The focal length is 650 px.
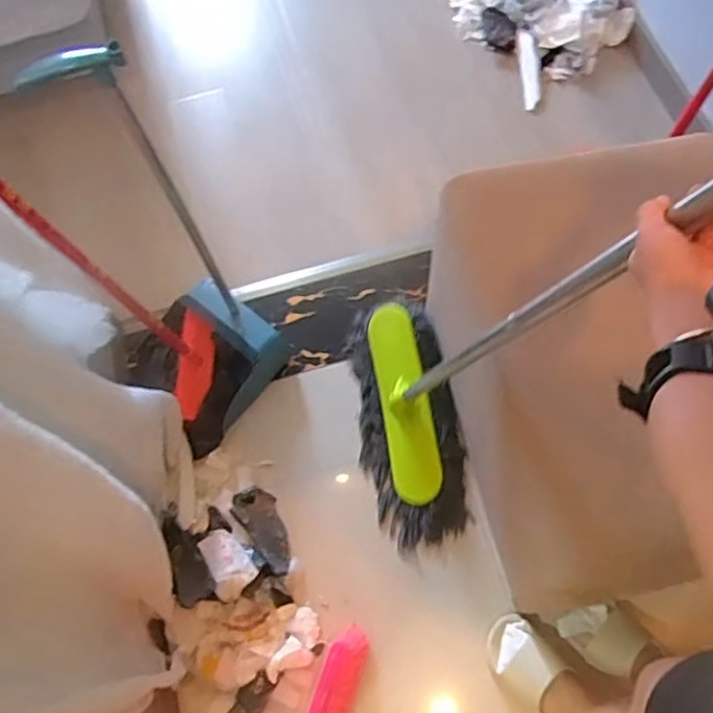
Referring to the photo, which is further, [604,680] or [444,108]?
[444,108]

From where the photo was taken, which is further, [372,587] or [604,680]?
[372,587]

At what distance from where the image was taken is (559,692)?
1012mm

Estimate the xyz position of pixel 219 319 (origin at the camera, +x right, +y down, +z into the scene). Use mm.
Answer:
(-269, -72, 1281)

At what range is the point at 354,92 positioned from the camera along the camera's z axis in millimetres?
1591

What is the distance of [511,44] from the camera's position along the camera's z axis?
165.2 centimetres

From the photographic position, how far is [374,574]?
1.181 metres

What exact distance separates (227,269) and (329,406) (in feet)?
1.530

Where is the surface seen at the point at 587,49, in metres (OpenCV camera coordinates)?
(0.578, -0.768, 1.629)

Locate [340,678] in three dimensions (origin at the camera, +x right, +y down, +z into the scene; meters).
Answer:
(-0.026, 0.519, 1.040)

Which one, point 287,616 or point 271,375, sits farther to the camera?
point 271,375

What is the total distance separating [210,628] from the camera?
42.86 inches

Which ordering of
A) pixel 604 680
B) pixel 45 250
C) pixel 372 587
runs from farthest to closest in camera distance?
pixel 372 587 > pixel 604 680 > pixel 45 250

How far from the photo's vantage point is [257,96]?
5.056 feet

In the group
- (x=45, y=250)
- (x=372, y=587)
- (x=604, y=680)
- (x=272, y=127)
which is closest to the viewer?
(x=45, y=250)

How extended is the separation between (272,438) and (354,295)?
350 mm

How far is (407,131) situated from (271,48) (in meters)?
0.401

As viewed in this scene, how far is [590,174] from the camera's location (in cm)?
92.7

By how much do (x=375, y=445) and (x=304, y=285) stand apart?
38.9 centimetres

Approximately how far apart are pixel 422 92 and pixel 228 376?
86.9cm

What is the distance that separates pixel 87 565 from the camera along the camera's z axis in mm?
833

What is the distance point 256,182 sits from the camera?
1.515m

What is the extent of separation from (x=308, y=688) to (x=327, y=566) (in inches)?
7.88
